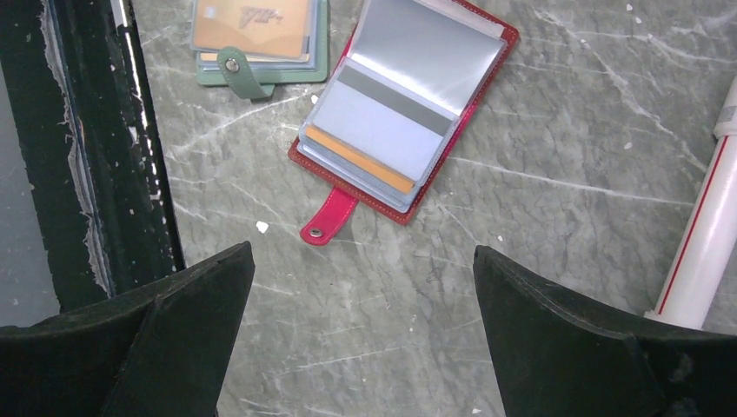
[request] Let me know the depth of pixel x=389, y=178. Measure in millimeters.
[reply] Roughly 262mm.
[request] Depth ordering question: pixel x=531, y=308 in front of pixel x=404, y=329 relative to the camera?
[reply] Yes.
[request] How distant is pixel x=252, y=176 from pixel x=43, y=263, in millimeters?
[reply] Roughly 206mm.
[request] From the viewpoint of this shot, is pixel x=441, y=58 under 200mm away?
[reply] No.
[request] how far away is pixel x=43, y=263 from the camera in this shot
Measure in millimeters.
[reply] Roughly 323mm.
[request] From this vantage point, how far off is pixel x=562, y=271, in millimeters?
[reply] Roughly 271mm.
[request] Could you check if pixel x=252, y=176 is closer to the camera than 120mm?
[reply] No.
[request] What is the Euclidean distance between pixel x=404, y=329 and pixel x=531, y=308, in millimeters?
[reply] Roughly 208mm.
